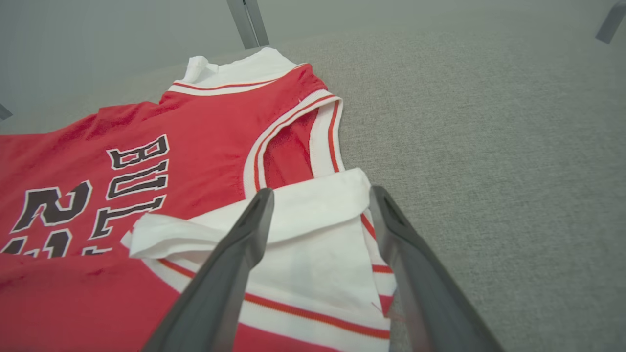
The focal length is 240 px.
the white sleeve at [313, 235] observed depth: 13 centimeters.
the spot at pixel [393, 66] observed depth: 25 centimeters.
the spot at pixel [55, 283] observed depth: 15 centimeters.
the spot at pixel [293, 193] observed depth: 15 centimeters.
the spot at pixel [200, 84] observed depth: 28 centimeters.
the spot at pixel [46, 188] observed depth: 21 centimeters.
